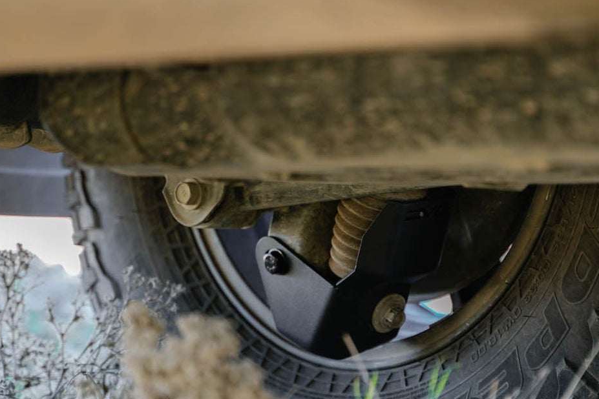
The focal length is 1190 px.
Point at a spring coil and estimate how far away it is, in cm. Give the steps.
Pixel: (358, 226)
Endpoints: (329, 268), (407, 190)
Span in pixels = sqrt((407 - 329)^2 + (268 - 190)^2) = 110 px
True span ≈ 12.2 cm
Distance from the camera = focal length * true span / span in pixels = 1190 * 12.2 / 110 = 132.0 cm
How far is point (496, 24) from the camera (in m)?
0.66
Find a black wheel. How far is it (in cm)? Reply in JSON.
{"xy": [553, 307], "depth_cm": 123.7}
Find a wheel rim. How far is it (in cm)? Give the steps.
Pixel: (400, 346)
Endpoints: (236, 314), (515, 278)
Span in pixels = sqrt((515 - 236)^2 + (314 - 278)^2) = 281 px
True span ≈ 32.2 cm
Distance from the camera = focal length * true span / span in pixels = 1190 * 32.2 / 281 = 136.4 cm
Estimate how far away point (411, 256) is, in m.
1.33
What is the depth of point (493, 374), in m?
1.28
